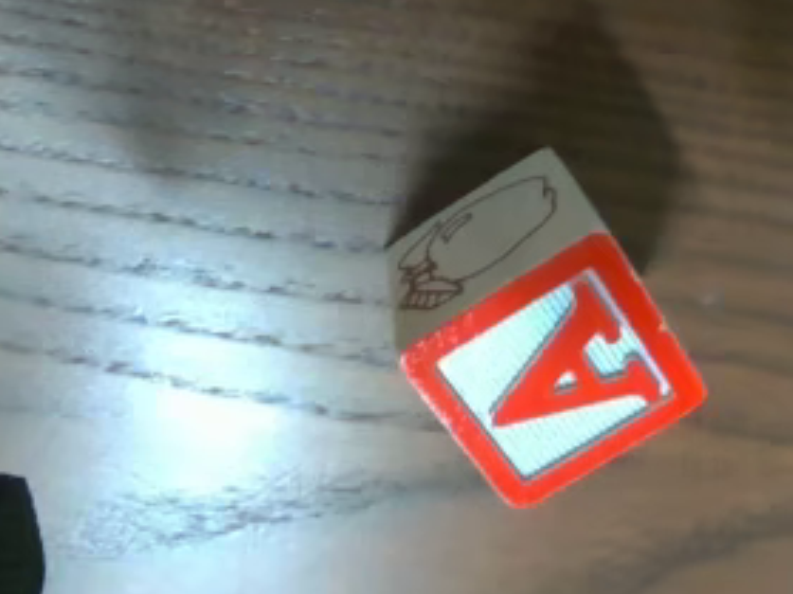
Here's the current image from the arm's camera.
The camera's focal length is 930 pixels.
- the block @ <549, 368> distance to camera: 4 inches
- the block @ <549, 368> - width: 1 inch
